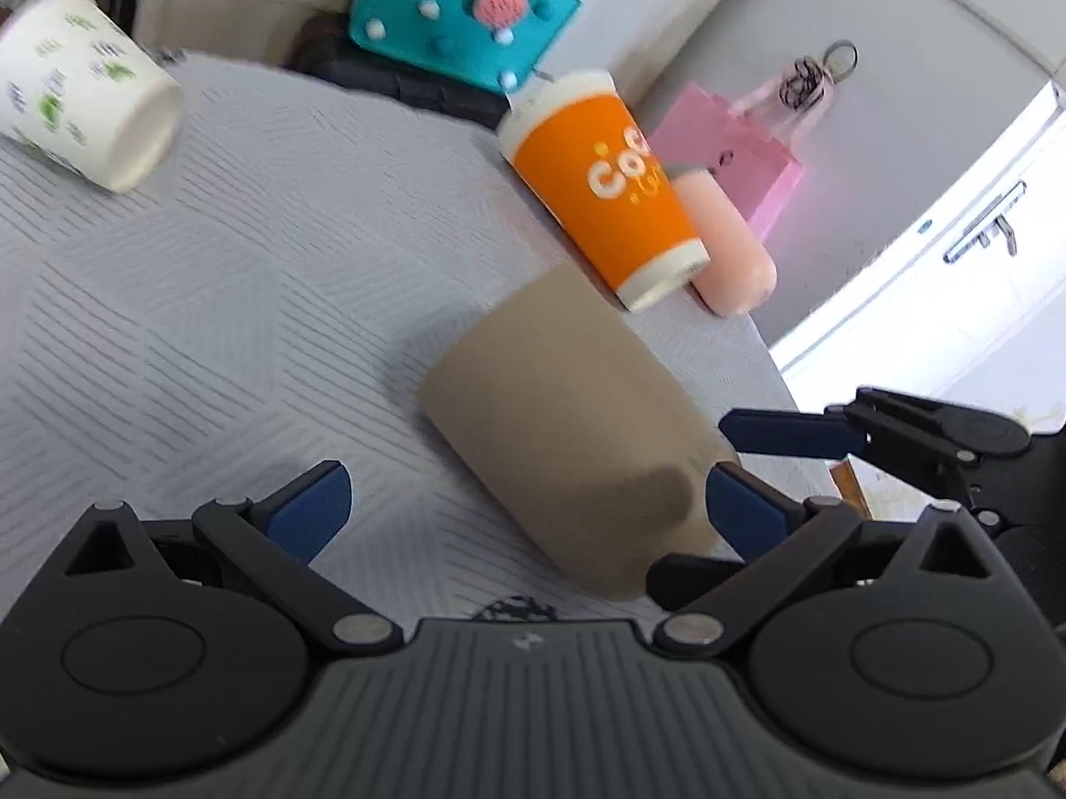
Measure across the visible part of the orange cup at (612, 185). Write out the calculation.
True span ≈ 7.0 cm
Edge pixels: (556, 219), (656, 160)
Span in pixels = sqrt((656 - 556)^2 + (219 - 160)^2) = 116 px
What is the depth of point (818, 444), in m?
0.193
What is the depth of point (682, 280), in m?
0.330
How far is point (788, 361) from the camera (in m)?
0.947
